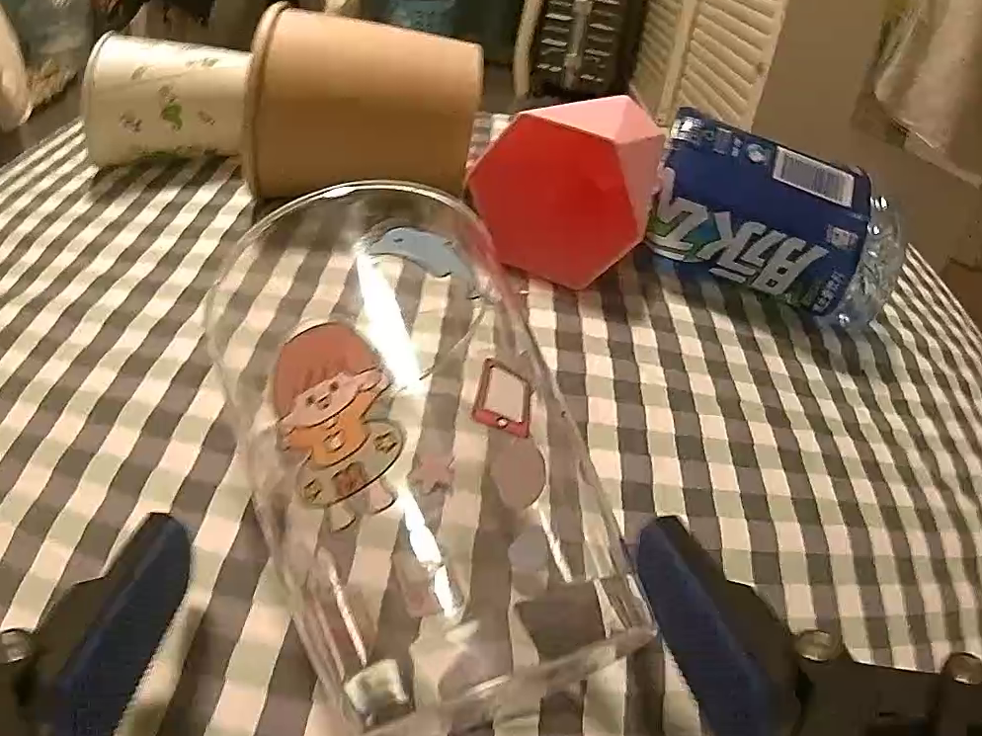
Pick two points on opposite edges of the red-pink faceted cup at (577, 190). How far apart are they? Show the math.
Real size ≈ 6.4 cm
Opposite edges: (516, 114), (627, 254)
Size in pixels = √((627 - 516)² + (254 - 114)²) = 179 px
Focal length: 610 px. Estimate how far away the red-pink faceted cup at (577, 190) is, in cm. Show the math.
Distance = focal length × real size / size in pixels = 610 × 6.4 / 179 = 21.8 cm
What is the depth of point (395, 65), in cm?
21.7
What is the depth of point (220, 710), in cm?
10.6
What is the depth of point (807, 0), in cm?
75.0
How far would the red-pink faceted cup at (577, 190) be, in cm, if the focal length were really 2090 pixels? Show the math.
Distance = focal length × real size / size in pixels = 2090 × 6.4 / 179 = 74.7 cm
